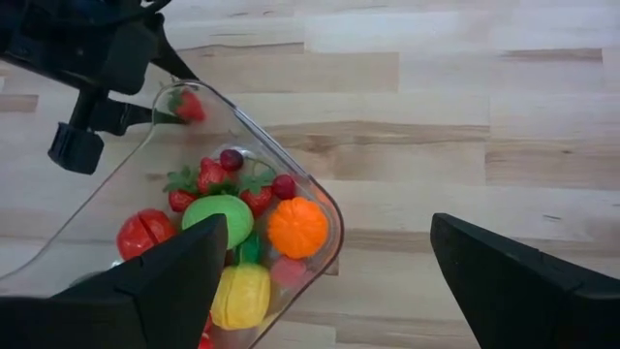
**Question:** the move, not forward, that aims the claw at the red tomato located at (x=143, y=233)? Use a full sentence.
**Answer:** Lining the jaws up with the red tomato located at (x=143, y=233) requires a translation of 15.8 cm left and 9.2 cm down.

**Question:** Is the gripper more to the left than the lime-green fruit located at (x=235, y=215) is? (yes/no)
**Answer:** No

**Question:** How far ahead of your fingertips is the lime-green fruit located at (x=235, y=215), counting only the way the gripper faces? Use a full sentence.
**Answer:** To be level with the lime-green fruit located at (x=235, y=215), the gripper must still advance 14.0 cm.

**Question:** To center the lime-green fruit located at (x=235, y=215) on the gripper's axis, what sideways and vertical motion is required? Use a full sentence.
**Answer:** In the gripper frame, pointing the fingers straight at the lime-green fruit located at (x=235, y=215) calls for a shift of 7.2 cm left and 7.1 cm down.

